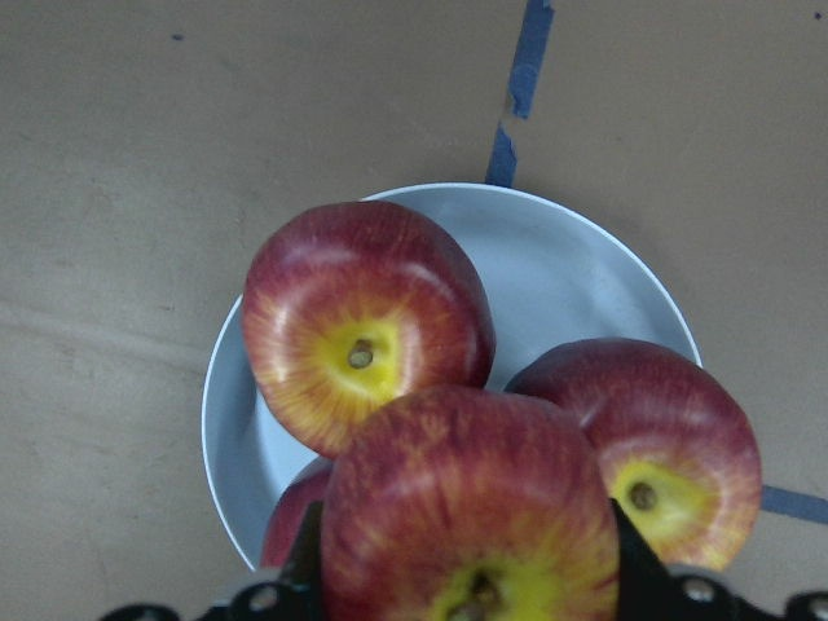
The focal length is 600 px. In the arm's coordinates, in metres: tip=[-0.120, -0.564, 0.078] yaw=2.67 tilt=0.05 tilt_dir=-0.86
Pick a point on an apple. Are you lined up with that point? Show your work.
Apple: pixel (467, 511)
Going straight down, the gripper lands at: (457, 443)
Gap right in the picture ~ 0.000 m
Gap up in the picture ~ 0.024 m (measured in the arm's xy plane; from this camera angle, the point appears below the landing spot)
Picture right, in the arm's axes = (cos(yaw), sin(yaw)) = (cos(2.67), sin(2.67)) = (-0.891, 0.454)
Picture up, in the arm's axes = (-sin(yaw), cos(yaw)) = (-0.454, -0.891)
Move = gap right * picture right + gap up * picture up = 0.000 * (-0.891, 0.454) + 0.024 * (-0.454, -0.891) = (-0.011, -0.021) m
Goal = tip + move = (-0.120, -0.564) + (-0.011, -0.021) = (-0.131, -0.585) m
Length of the move = sqrt((-0.011)**2 + (-0.021)**2) = 0.024 m
Lined up (within 0.02 m)? 0.024 >= 0.02, so no
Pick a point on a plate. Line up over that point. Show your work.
Plate: pixel (562, 281)
Going straight down, the gripper lands at: (457, 443)
Gap right in the picture ~ 0.038 m
Gap up in the picture ~ 0.063 m
Picture right, in the arm's axes = (cos(yaw), sin(yaw)) = (cos(2.67), sin(2.67)) = (-0.891, 0.454)
Picture up, in the arm's axes = (-sin(yaw), cos(yaw)) = (-0.454, -0.891)
Move = gap right * picture right + gap up * picture up = 0.038 * (-0.891, 0.454) + 0.063 * (-0.454, -0.891) = (-0.062, -0.039) m
Goal = tip + move = (-0.120, -0.564) + (-0.062, -0.039) = (-0.182, -0.603) m
Length of the move = sqrt((-0.062)**2 + (-0.039)**2) = 0.073 m
Already lined up (within 0.02 m)? 0.073 >= 0.02, so no
